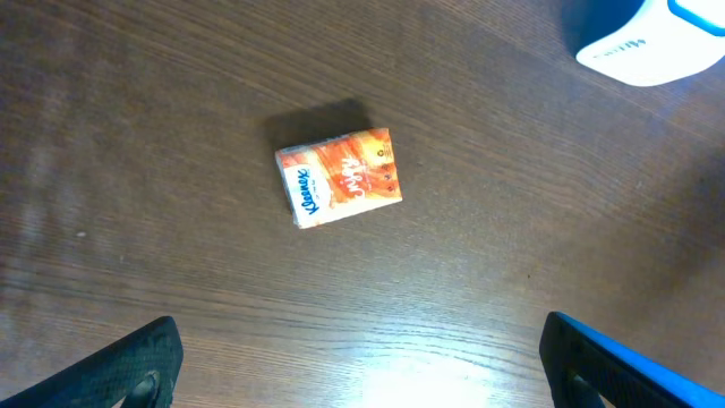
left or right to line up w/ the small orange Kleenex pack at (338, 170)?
left
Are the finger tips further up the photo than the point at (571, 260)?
no
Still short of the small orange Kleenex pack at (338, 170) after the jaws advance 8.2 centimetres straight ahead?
yes
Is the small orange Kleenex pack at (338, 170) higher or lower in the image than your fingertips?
higher
